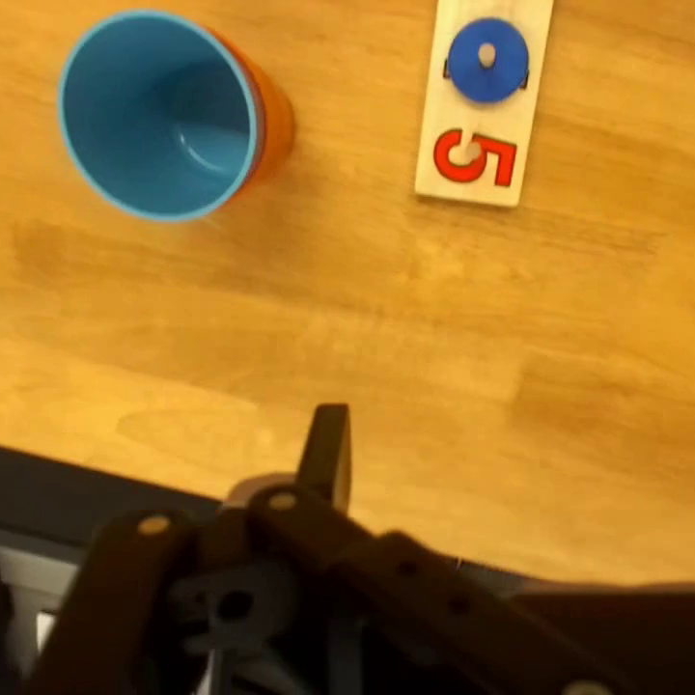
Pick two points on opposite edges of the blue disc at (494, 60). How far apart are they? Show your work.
True size ≈ 3.9 cm
Edges: (446, 60), (528, 60)
Apparent size = 528 - 446 = 82 px
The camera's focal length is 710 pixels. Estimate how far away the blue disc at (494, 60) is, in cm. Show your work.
Depth = focal length * true size / apparent size = 710 * 3.9 / 82 = 33.8 cm
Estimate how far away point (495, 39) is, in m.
0.334
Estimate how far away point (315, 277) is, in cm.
39.6
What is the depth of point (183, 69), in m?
0.343
